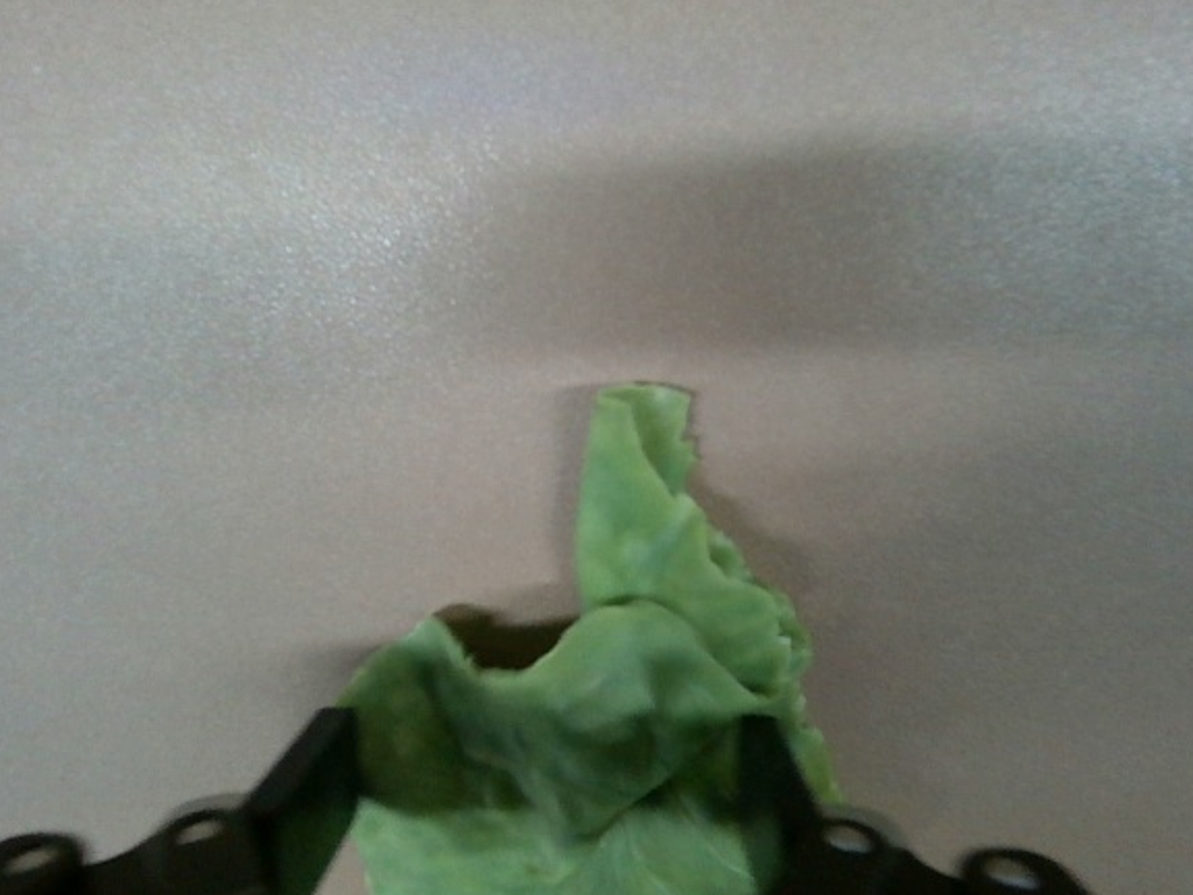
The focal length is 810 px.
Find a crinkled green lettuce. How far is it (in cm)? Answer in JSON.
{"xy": [545, 806], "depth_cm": 14.8}
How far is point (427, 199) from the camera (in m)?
0.135
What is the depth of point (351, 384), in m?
0.144
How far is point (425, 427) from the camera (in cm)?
14.6
